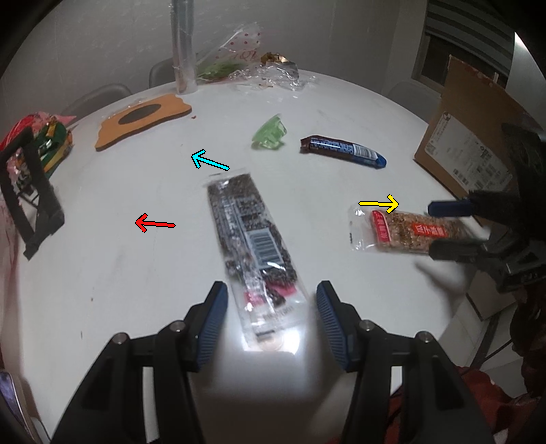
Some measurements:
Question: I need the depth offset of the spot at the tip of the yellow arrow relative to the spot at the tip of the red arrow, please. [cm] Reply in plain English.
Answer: Looks like 3.4 centimetres.

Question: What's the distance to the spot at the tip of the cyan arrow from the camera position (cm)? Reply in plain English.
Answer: Depth: 21.6 centimetres.

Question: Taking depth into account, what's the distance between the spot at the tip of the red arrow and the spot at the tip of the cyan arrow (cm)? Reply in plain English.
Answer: Looks like 10.2 centimetres.

